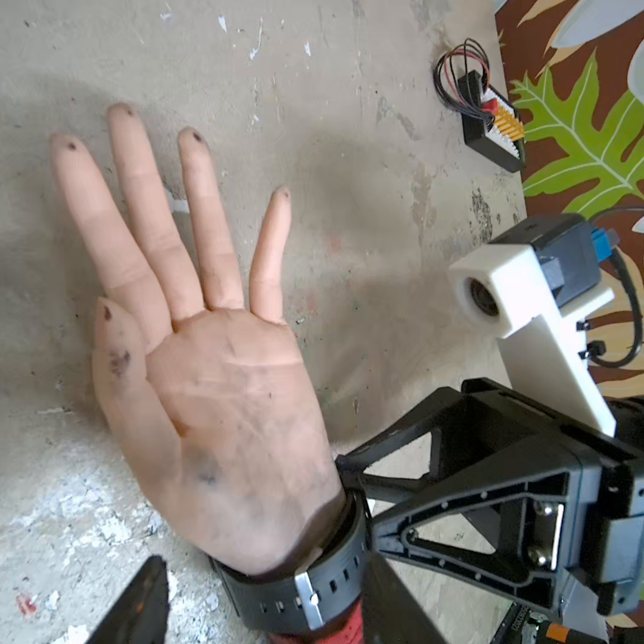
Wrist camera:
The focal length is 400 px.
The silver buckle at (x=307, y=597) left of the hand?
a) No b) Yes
a
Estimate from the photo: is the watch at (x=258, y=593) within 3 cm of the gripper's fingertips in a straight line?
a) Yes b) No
b
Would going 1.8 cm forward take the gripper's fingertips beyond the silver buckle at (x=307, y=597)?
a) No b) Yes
a
